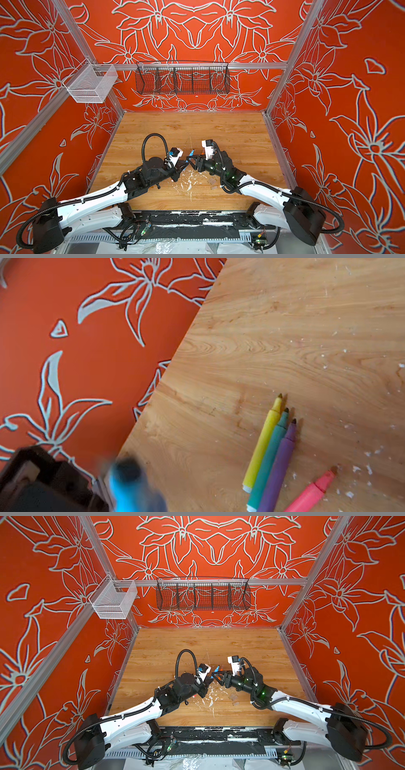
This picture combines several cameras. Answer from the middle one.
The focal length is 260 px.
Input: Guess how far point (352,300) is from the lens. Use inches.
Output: ~13.8 in.
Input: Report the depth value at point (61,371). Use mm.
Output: ~610 mm.
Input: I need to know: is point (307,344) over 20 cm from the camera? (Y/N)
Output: Y.
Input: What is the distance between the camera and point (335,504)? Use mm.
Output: ~253 mm.
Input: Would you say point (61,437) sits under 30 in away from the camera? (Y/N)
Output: Y.
